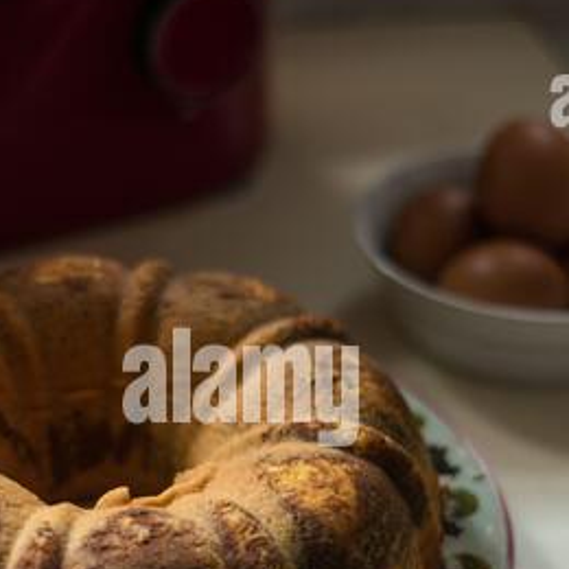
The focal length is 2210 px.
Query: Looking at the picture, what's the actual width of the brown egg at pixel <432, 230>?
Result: 36 mm.
